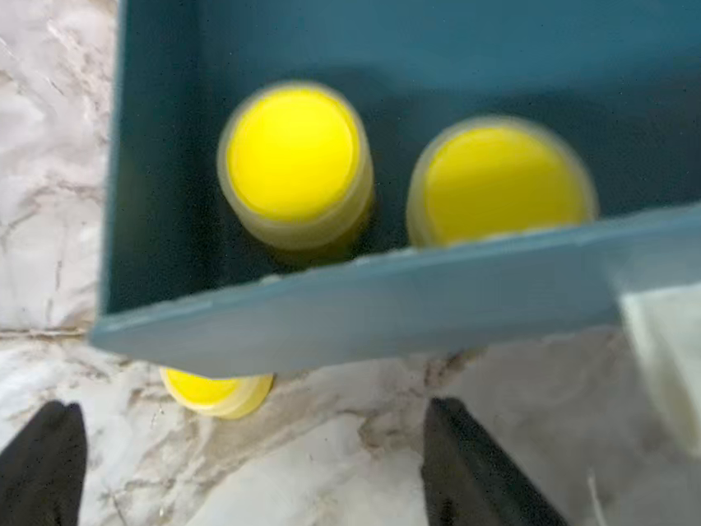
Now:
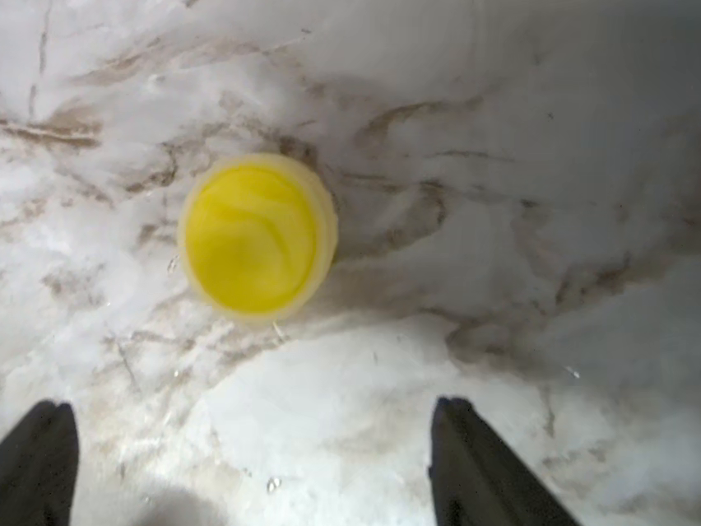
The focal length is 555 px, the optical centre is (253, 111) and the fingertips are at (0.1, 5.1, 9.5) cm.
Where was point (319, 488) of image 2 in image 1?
out of view
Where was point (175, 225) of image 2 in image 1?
[157, 386]
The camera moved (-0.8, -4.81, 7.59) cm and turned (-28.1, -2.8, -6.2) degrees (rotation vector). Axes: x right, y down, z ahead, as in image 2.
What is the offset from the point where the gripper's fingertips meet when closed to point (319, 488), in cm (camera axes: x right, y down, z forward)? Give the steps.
Same point in image 1: out of view, so can't triangulate
Depth by eye ≈ 14.3 cm
Right of the camera ≈ 1.7 cm
Down from the camera ≈ 9.1 cm
From the fingertips = (right, down, depth) − fingertips = (1.7, 9.1, 14.3) − (0.1, 5.1, 9.5) = (1.6, 4.0, 4.8) cm
Would the fingertips close on that exact spot? no
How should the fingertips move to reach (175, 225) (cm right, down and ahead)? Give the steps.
Same point in image 1: (157, 386)
Lens distortion: small, but non-square pixels can throw off triangulation
Depth by eye ≈ 15.8 cm
Right of the camera ≈ -2.2 cm
Down from the camera ≈ 3.0 cm
From the fingertips = (right, down, depth) − fingertips = (-2.2, 3.0, 15.8) − (0.1, 5.1, 9.5) = (-2.3, -2.1, 6.3) cm
Would the fingertips close on that exact spot? no
